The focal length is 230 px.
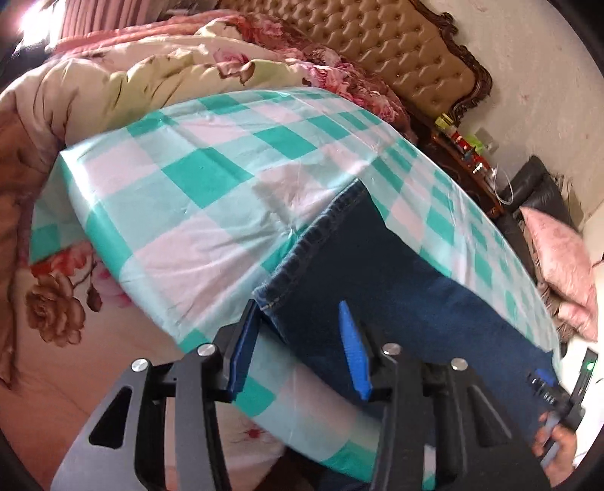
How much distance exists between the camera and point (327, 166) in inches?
9.45

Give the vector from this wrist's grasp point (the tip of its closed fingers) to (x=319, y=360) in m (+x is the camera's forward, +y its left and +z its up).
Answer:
(-0.012, -0.011, -0.028)

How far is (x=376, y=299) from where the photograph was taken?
15.9 centimetres

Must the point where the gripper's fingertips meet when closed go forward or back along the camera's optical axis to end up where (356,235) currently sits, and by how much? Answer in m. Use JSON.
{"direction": "forward", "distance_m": 0.041}

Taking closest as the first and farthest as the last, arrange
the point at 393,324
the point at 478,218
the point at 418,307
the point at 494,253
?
the point at 393,324, the point at 418,307, the point at 494,253, the point at 478,218

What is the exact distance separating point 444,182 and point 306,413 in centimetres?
51.7

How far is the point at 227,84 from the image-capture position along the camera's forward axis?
1.071 ft

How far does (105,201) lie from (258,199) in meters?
0.116

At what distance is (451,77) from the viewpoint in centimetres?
83.0

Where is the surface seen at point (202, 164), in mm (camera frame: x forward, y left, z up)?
(168, 79, 68)

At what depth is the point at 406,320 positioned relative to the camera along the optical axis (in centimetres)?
16.4

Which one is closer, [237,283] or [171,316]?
[171,316]

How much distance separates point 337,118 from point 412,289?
31.2 centimetres

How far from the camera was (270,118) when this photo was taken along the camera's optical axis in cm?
26.0

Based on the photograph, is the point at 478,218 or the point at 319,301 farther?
the point at 478,218

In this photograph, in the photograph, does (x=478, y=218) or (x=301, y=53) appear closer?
(x=478, y=218)

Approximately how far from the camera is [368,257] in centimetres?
17.1

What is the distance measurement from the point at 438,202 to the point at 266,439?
430 millimetres

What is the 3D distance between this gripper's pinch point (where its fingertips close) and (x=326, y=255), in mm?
37

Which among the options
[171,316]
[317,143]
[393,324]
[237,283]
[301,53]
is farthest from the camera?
[301,53]

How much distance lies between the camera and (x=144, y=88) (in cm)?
23.7

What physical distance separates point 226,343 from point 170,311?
48 mm

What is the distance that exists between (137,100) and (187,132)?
0.185 metres

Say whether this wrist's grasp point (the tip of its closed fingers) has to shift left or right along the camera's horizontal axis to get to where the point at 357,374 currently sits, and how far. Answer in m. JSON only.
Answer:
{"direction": "right", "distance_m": 0.021}

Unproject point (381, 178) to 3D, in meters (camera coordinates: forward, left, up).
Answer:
(0.286, -0.106, 0.092)

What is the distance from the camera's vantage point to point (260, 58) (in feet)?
1.537

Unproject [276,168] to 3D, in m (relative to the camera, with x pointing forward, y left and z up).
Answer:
(0.200, 0.022, 0.072)
